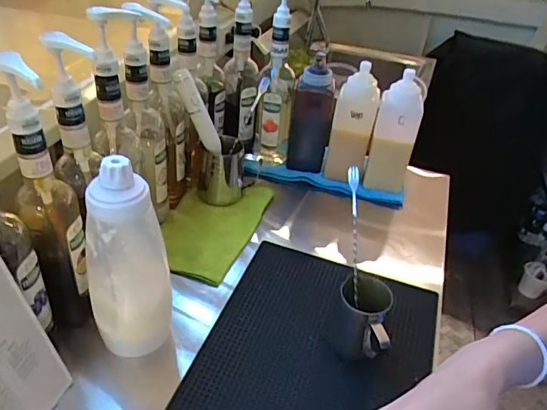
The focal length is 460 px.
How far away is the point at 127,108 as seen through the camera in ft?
2.293

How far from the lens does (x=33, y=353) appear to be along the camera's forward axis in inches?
19.88

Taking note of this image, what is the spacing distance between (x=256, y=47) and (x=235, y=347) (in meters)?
0.899

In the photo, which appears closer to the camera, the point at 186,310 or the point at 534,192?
the point at 186,310

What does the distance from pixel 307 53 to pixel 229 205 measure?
0.877 metres

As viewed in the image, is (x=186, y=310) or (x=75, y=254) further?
(x=186, y=310)

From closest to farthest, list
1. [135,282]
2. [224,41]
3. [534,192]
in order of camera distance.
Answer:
[135,282] → [224,41] → [534,192]

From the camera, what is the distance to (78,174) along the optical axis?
589 millimetres

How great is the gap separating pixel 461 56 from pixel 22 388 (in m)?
1.729

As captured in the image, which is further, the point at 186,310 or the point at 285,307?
the point at 186,310

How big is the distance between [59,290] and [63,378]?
0.366 feet

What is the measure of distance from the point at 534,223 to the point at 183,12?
1633 millimetres

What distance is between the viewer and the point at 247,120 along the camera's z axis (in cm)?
92.1

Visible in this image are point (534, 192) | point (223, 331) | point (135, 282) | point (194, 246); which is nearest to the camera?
point (135, 282)

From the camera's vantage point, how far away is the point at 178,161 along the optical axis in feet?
2.783

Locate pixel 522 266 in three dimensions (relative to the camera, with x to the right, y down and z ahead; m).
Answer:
(0.950, 0.235, 1.818)

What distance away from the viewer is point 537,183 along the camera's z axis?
1.840 m

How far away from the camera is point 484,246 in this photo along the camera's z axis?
184.2 centimetres

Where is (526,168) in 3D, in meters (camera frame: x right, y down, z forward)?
(0.963, -0.140, 1.817)

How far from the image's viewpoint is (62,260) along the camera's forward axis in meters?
0.570

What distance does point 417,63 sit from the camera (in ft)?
5.167

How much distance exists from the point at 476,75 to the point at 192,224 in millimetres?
1373

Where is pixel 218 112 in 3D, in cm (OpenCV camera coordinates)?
(-11.2, -18.7, 92.9)
